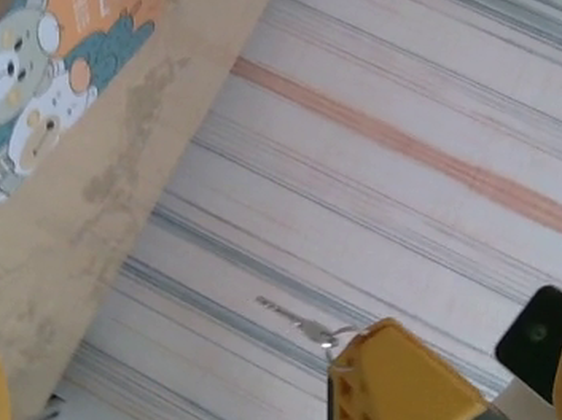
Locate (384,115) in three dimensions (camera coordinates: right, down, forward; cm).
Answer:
(13.7, -12.6, 81.4)

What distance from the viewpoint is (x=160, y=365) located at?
2.549 feet

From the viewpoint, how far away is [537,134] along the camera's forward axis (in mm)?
808

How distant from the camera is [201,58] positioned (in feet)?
2.040

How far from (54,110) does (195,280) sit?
1.824 feet

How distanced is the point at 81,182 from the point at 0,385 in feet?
1.381

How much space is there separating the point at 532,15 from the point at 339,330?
494 millimetres

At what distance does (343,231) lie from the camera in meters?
0.796

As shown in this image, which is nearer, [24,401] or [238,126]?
[24,401]

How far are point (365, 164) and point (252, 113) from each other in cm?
16.3

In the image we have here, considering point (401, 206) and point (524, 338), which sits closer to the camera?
point (524, 338)

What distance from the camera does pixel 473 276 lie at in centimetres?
78.7

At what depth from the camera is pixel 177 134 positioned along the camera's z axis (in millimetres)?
672

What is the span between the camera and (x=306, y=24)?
2.725ft

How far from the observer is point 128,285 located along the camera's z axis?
2.585 ft

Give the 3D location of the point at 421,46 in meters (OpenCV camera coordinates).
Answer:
(0.190, -0.221, 0.825)

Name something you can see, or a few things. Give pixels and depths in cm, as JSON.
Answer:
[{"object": "thin key", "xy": [298, 318], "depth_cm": 75.9}]

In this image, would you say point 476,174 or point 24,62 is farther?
point 476,174
